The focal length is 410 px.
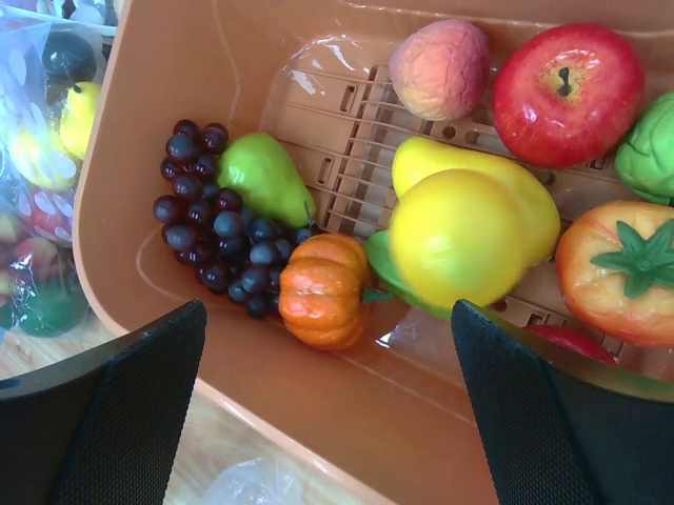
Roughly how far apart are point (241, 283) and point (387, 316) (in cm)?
12.0

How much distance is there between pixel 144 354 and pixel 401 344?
24.9 centimetres

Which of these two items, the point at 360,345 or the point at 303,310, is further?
the point at 360,345

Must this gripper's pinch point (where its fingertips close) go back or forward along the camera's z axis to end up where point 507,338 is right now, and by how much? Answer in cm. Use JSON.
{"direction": "back", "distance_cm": 4.7}

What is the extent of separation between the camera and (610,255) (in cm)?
20.9

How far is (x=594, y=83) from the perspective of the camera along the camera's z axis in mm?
211

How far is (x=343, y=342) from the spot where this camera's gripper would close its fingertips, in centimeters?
13.6

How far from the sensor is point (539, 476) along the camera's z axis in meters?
0.086

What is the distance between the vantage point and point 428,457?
0.693ft

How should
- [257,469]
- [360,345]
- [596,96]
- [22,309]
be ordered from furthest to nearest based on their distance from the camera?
[22,309], [257,469], [360,345], [596,96]

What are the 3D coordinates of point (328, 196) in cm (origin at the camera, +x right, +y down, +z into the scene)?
(-0.4, -4.7, 35.0)

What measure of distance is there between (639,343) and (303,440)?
0.179 meters

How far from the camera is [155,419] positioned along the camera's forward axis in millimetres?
105

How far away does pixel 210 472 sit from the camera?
1.392 feet

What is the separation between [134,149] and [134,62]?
0.056 m

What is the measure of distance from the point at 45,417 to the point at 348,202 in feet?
0.960

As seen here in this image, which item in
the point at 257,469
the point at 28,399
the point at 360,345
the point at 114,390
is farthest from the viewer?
the point at 257,469

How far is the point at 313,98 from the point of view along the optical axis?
35.7 centimetres

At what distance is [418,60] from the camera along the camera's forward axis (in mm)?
259

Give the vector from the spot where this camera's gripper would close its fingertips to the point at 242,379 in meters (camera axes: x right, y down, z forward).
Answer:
(-0.050, 0.053, 0.082)

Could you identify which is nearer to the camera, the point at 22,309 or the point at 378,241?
the point at 378,241

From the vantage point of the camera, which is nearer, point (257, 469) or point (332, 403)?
point (332, 403)

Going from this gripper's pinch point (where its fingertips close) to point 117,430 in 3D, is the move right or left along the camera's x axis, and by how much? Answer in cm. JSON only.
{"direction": "left", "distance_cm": 4.5}

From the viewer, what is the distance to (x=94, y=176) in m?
0.265

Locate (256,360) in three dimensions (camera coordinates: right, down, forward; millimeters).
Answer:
(-48, 69, 256)

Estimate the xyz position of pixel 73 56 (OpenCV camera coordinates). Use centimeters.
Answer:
(-21.5, -16.1, 33.3)

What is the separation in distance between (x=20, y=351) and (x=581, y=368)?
0.708 m
